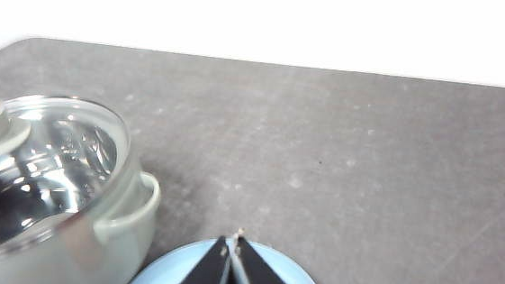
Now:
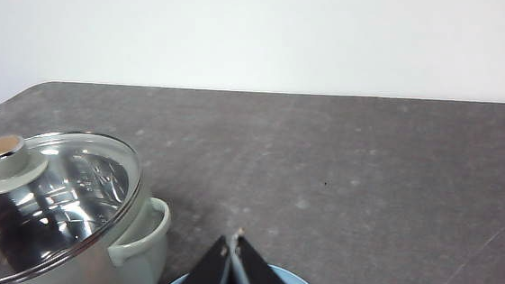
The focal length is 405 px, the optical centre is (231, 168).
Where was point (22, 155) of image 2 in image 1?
[2, 121]
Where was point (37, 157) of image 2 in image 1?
[19, 123]
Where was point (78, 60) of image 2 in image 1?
[66, 16]
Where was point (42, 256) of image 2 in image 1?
[23, 224]
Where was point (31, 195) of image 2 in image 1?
[11, 160]
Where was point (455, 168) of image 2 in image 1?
[453, 153]
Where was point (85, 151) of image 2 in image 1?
[70, 117]
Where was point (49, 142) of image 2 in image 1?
[32, 106]
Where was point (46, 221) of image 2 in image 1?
[28, 188]
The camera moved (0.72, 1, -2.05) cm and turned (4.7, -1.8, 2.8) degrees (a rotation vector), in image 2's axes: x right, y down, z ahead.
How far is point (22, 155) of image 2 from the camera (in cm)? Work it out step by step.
Same point in image 1: (2, 121)
Lens distortion: small
Corrected for the turn = (2, 121) rotated by (-4.7, 1.8, -2.8) degrees = (18, 166)
Shift in y = 166 - 155 = 11 px
Pixels from centre = 166 - 168 = -2 px
Depth = (focal length × move down - pixels from centre × move ahead) / shift = (405 × 1 - (-2) × (-2.05)) / 11 = (405 - 4.1) / 11 = 400.9 / 11 = 36.4 cm
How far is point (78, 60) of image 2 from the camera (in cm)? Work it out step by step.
Same point in image 1: (66, 16)
Lens distortion: small
Corrected for the turn = (66, 16) rotated by (-4.7, 1.8, -2.8) degrees = (79, 62)
Shift in y = 62 - 60 = 2 px, too small to triangulate
Depth ≈ 97.4 cm
